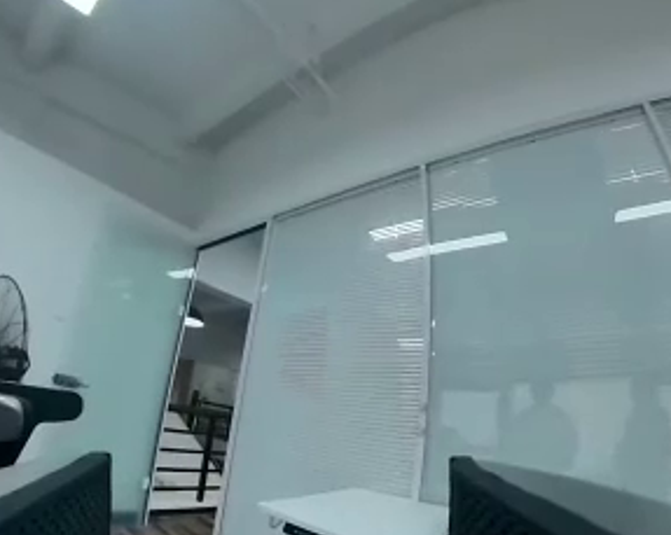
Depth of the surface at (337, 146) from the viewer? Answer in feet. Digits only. 7.4
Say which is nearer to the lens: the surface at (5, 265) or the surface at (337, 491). surface at (337, 491)
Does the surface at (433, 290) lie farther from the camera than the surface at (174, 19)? nope
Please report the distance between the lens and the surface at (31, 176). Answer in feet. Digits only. 6.0
